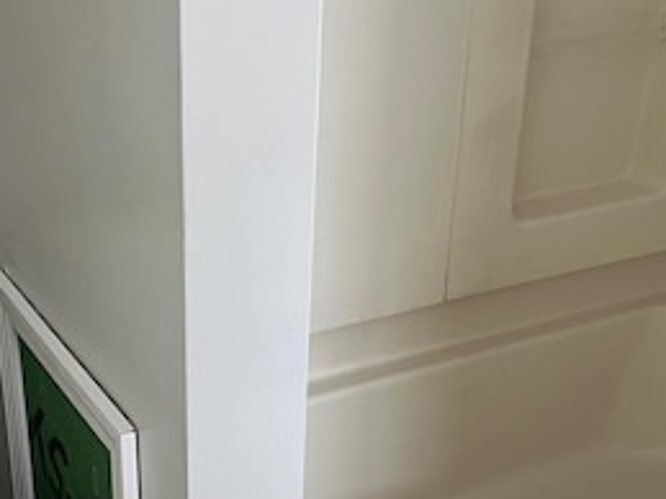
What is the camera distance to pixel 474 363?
230 cm

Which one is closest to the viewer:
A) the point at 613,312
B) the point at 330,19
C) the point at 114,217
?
the point at 114,217

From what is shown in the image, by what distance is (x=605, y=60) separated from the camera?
2.42 meters

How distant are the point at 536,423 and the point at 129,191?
57.3 inches

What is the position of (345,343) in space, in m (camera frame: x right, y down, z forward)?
(0.02, 0.17, 2.23)

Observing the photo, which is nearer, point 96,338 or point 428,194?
point 96,338

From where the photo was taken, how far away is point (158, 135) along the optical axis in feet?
3.63

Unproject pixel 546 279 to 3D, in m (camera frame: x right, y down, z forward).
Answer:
(0.42, 0.06, 2.47)

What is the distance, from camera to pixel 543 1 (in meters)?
2.29

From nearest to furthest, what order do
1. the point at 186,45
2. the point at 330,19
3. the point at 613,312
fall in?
the point at 186,45, the point at 330,19, the point at 613,312

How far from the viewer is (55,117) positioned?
1.36 meters

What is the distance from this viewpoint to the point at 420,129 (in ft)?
7.13

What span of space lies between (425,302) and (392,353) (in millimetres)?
129

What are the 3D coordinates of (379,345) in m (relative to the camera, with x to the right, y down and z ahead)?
(0.08, 0.18, 2.25)

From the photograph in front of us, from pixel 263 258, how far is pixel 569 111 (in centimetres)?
139

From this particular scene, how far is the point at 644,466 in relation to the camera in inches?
101

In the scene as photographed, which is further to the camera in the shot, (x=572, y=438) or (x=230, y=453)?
(x=572, y=438)

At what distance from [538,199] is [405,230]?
1.17 feet

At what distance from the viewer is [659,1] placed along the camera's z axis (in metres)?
2.44

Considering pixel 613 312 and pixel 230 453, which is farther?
pixel 613 312

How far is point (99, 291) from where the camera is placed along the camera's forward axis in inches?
53.0

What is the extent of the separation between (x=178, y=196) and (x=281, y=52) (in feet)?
0.50

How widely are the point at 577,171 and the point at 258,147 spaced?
149cm
